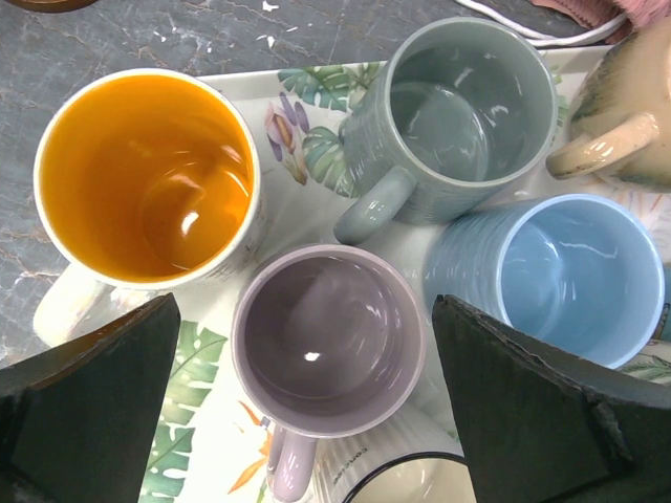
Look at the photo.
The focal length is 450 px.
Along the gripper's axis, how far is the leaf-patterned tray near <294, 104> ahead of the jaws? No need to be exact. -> 19 centimeters.
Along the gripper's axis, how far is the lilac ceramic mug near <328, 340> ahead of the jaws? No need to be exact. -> 6 centimeters.
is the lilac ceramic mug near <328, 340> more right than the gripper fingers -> Yep.
